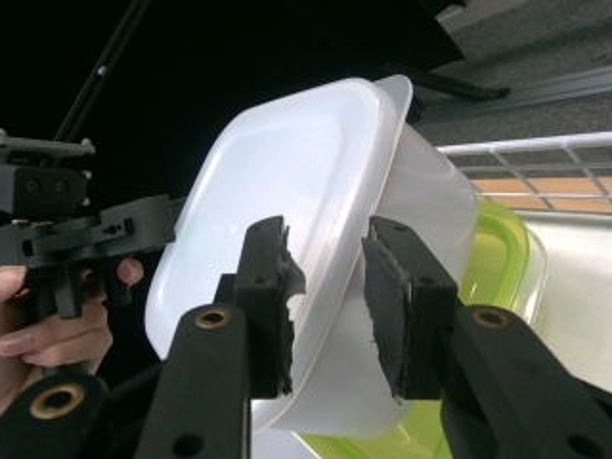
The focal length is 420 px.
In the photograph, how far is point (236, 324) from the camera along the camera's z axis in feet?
0.209

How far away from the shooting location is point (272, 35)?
4.210 ft

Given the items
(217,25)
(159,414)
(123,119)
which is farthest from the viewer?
(217,25)

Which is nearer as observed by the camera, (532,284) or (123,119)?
(532,284)

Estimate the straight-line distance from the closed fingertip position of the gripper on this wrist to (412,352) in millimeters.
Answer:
44

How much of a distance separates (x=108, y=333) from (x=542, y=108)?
4.223 feet

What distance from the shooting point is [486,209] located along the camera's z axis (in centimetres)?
14.5

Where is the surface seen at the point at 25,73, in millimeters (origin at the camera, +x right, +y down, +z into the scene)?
(-650, -362, 934)

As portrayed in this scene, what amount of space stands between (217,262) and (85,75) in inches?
41.43

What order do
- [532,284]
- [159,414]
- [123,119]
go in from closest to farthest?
[159,414] → [532,284] → [123,119]

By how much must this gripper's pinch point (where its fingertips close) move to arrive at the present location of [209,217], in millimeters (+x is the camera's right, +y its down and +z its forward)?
(-52, -12, 86)

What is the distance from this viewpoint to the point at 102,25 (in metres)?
1.016

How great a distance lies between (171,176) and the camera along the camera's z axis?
3.847 feet

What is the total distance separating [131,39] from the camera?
1049 millimetres

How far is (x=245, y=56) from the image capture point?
1.250 meters

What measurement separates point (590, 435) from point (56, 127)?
3.834 feet

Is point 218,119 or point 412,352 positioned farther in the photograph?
point 218,119

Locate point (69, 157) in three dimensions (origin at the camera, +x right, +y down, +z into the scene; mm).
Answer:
(-154, -47, 264)

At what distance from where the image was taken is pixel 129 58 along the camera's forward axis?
1056 mm

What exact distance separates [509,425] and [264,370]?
1.59 inches

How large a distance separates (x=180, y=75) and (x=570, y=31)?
1.161 metres

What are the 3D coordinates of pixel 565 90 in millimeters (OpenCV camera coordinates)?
(699, -375, 1139)

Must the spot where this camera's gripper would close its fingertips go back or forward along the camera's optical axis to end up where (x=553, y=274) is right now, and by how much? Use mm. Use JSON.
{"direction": "forward", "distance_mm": 60}

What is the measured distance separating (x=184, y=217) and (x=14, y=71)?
0.990 metres

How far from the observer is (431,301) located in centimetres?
7.1

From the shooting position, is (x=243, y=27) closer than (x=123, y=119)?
No

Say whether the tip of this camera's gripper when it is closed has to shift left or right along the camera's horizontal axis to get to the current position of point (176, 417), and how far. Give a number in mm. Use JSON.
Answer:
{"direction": "left", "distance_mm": 19}
